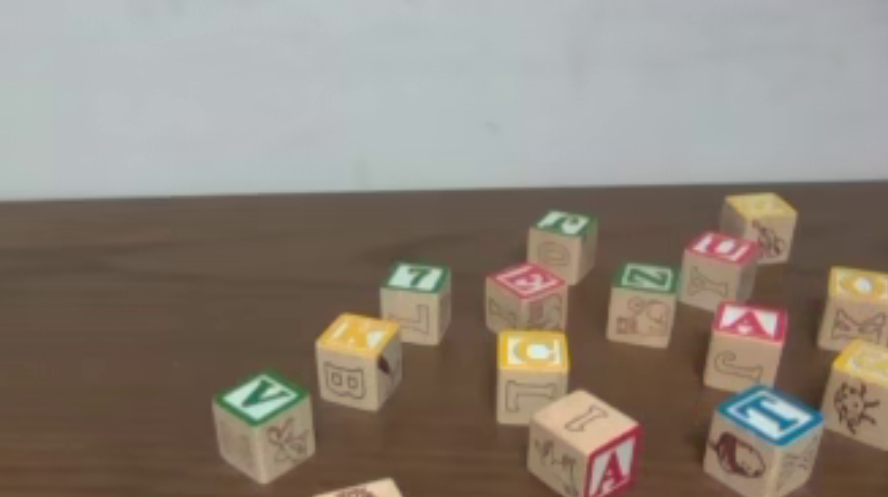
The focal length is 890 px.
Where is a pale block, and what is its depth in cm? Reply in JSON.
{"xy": [359, 357], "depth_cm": 38.8}
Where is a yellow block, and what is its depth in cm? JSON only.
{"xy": [878, 362], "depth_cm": 36.1}
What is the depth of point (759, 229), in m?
0.487
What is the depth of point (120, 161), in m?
0.628
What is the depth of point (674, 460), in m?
0.363
